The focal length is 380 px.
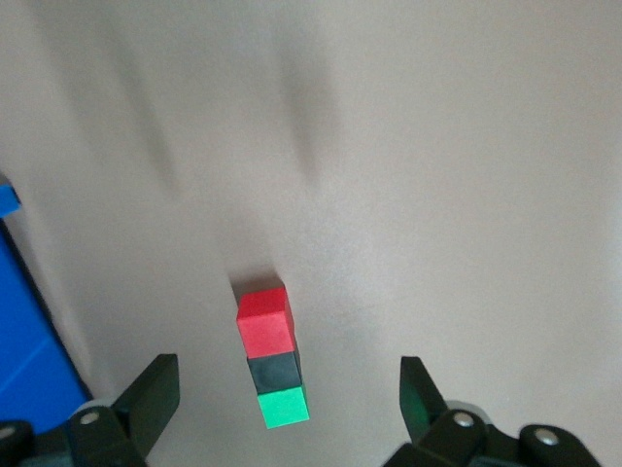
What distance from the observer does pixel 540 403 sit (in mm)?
322

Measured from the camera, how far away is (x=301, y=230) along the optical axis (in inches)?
9.98

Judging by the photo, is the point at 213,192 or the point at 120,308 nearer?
the point at 213,192

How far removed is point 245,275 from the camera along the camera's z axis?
0.862ft

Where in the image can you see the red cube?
(263, 322)

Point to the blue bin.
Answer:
(29, 350)

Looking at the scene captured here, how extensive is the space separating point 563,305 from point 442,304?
0.099 meters

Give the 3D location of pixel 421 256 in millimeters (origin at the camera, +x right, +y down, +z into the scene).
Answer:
(77, 13, 270)

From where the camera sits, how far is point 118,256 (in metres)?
0.248

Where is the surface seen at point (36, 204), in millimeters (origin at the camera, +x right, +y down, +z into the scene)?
(-172, -20, 231)

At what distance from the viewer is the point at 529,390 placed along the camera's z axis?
317 millimetres

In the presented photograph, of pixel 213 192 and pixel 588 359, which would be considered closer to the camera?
pixel 213 192

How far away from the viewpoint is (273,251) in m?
0.258

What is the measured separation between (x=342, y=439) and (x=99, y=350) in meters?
0.210

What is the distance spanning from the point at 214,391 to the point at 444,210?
224mm

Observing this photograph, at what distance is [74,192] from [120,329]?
10.3cm

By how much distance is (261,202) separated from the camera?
0.242m

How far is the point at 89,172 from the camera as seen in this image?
227 millimetres
